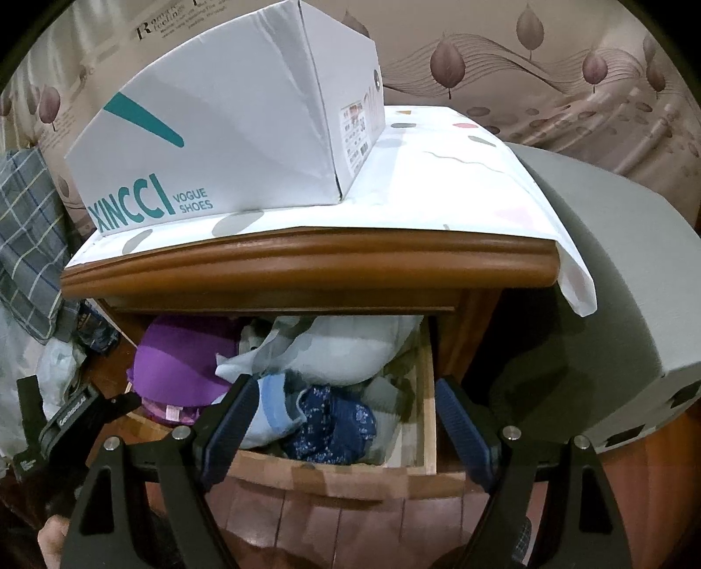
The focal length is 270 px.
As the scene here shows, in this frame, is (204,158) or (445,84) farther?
(445,84)

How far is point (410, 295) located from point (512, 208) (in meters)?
0.091

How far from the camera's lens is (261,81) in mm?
88

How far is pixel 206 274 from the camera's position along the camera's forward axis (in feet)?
0.456

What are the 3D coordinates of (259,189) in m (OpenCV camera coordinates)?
(-0.048, -0.063, 0.135)

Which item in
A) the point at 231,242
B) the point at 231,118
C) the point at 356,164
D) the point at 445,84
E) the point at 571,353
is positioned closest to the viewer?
the point at 231,118

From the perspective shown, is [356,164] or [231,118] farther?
[356,164]

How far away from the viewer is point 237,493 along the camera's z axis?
0.425 metres

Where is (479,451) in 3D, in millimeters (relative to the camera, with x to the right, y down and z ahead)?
(42, 47, 68)

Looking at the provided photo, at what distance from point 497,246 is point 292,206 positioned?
0.108 metres

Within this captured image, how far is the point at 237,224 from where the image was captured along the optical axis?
5.37 inches

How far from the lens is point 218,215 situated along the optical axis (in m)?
0.152

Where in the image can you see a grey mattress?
[631, 292]

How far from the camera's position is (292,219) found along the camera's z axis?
130mm

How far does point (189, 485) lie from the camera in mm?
50

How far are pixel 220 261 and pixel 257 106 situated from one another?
0.278 ft

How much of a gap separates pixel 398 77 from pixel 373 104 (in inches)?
9.43

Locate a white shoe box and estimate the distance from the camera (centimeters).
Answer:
(228, 145), 11.5 centimeters

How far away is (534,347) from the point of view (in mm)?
265
